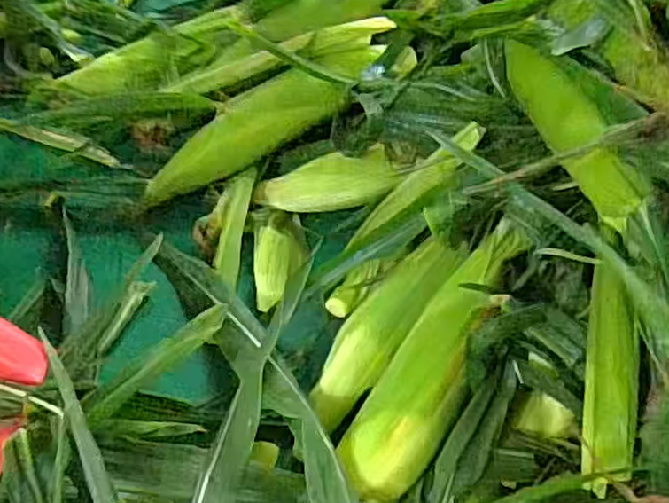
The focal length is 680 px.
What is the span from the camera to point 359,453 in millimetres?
458

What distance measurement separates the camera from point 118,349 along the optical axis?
0.57 meters

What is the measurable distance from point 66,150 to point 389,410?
1.425 ft

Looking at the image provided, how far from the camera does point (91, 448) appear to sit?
0.42m

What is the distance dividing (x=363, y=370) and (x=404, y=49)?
30.7 centimetres

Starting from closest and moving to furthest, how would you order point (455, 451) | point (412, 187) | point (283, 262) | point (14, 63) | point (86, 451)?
1. point (86, 451)
2. point (455, 451)
3. point (412, 187)
4. point (283, 262)
5. point (14, 63)

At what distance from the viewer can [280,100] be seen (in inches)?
24.61

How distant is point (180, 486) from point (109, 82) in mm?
431

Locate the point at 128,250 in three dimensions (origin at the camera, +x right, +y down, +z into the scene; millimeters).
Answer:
(-192, -1, 635)

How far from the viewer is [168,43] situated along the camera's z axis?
69.5 cm

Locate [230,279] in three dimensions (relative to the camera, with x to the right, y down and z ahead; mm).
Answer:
(-90, 24, 593)

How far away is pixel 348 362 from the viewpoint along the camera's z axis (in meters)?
0.51

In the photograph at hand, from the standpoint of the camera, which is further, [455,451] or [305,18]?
[305,18]

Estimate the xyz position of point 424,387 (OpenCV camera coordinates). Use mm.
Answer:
(61, 91, 459)

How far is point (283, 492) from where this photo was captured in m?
0.48

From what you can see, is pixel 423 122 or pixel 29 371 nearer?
pixel 29 371

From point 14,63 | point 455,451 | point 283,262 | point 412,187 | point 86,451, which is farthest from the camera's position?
point 14,63

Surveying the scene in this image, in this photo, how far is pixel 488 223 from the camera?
1.668ft

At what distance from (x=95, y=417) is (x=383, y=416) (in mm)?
190

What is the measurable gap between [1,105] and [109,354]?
33.3 centimetres

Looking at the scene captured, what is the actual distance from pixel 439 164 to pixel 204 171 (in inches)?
8.82

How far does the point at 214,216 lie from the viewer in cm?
62.6

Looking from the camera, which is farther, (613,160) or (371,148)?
(371,148)
